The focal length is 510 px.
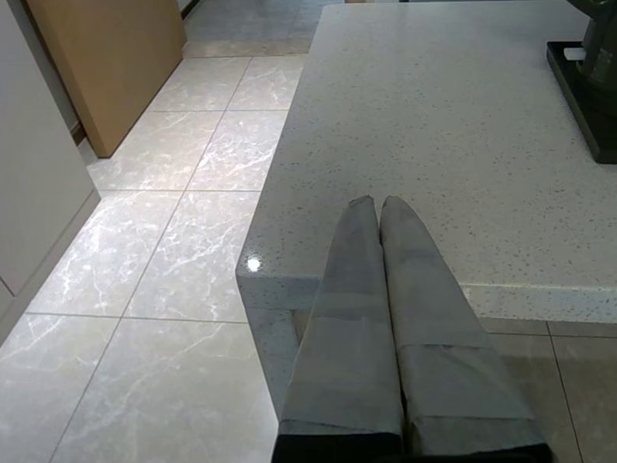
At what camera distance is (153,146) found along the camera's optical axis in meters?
2.272

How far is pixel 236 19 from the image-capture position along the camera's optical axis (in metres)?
3.543

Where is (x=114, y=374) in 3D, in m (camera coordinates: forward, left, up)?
(1.350, 0.517, -0.381)

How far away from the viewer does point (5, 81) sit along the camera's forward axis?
1.471 metres

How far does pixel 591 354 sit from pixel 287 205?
3.691ft

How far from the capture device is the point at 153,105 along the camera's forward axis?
260.2 cm

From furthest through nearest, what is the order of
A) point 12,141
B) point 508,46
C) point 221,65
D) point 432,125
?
point 221,65, point 12,141, point 508,46, point 432,125

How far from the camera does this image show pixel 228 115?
243.2 centimetres

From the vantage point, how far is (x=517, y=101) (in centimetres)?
55.2

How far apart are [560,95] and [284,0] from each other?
11.886 feet

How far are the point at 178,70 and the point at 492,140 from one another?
274.3 cm

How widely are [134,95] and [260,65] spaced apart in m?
0.734

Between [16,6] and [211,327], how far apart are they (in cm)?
132.9

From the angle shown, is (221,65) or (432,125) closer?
(432,125)

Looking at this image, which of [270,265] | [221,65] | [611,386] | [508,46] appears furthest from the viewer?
[221,65]

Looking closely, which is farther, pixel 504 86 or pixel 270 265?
pixel 504 86

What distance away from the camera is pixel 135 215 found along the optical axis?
187.0 centimetres

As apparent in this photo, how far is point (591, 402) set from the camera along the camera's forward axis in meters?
1.143

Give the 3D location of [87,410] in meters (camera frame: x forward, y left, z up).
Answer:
(1.276, 0.556, -0.453)

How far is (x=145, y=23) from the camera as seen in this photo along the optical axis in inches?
101.59

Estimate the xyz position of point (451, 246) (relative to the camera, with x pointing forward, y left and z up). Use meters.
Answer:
(0.395, -0.113, -0.012)

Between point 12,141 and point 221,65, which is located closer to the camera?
point 12,141

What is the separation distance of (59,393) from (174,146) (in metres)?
1.228
